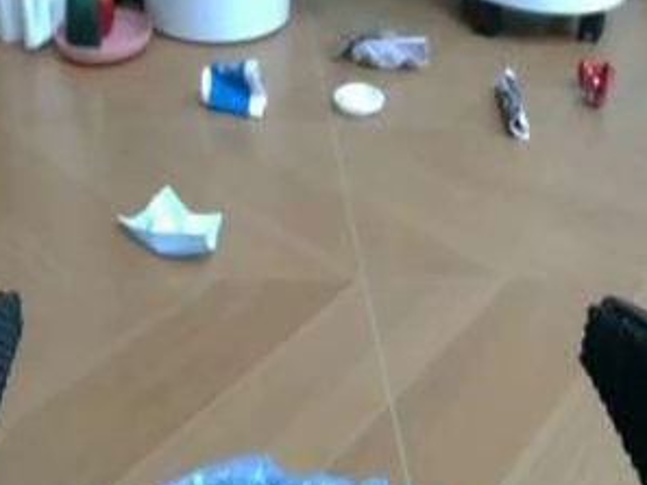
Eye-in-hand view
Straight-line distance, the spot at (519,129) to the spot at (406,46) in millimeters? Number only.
295

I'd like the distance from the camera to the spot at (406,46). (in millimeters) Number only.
1498

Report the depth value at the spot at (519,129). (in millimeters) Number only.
1318

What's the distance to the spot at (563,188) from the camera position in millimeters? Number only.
1184

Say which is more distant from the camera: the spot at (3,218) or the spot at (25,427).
spot at (3,218)

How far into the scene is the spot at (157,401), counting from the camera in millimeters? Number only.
771

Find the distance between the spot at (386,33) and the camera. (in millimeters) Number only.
1651

